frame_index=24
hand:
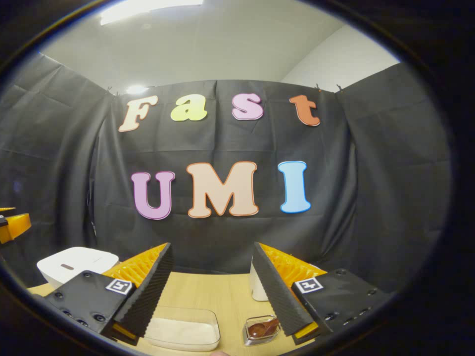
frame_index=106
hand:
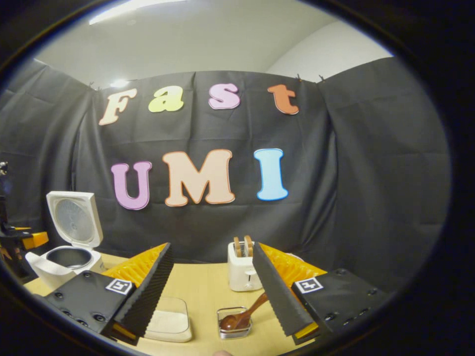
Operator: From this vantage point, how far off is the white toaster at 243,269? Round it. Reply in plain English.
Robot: Approximately 17 in.
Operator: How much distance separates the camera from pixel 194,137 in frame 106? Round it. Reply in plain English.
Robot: Approximately 34 in.
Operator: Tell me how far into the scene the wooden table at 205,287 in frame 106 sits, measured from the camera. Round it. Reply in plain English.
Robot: I'd say 19 in.
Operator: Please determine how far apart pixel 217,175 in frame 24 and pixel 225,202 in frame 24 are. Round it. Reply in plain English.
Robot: About 7 in, straight-line.
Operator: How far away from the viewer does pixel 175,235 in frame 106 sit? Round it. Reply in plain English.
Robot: Roughly 31 in from the viewpoint.
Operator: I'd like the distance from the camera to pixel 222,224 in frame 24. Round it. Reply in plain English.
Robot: About 33 in from the camera.
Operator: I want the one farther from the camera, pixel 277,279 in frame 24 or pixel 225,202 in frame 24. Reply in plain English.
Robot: Pixel 225,202 in frame 24 is further away.
